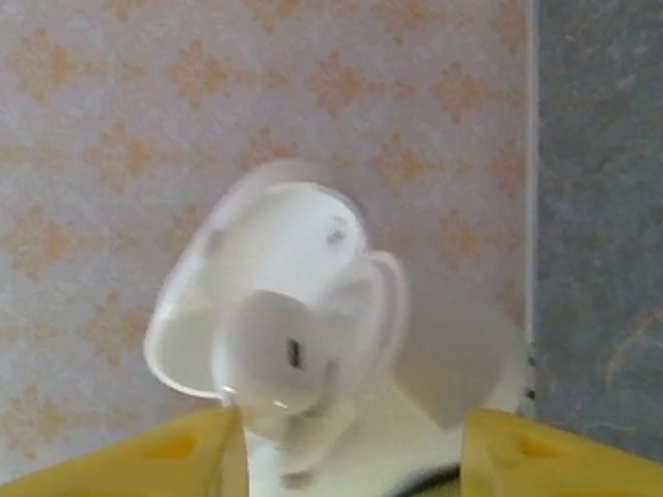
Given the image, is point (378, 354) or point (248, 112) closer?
point (378, 354)

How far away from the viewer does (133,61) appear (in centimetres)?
60.8

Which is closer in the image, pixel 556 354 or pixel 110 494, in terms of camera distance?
pixel 110 494

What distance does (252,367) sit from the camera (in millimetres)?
102

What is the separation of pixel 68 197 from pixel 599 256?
1.379 feet

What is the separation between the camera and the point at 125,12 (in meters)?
0.60

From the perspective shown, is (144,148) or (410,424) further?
(144,148)

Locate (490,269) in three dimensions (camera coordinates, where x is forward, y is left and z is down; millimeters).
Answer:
(726, -156, 19)

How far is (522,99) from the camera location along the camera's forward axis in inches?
28.31

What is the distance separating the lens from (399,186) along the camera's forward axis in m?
0.69

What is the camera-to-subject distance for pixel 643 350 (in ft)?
1.68

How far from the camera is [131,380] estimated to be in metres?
0.63

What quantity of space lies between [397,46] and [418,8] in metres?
0.04

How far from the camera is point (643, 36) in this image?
494 millimetres

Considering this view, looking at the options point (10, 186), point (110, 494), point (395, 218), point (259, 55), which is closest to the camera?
point (110, 494)

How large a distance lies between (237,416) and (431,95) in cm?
63.3

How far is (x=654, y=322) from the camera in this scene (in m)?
0.50

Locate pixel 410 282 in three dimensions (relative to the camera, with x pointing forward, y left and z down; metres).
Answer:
(0.113, -0.012, 0.005)

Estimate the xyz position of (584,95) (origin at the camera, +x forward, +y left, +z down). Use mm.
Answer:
(560, -198, -119)

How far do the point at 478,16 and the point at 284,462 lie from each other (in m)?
0.66

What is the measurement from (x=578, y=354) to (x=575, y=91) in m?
0.21

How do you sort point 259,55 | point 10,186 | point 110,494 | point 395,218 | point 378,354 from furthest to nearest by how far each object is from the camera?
point 395,218 → point 259,55 → point 10,186 → point 378,354 → point 110,494

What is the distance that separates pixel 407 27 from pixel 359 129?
10.8 cm
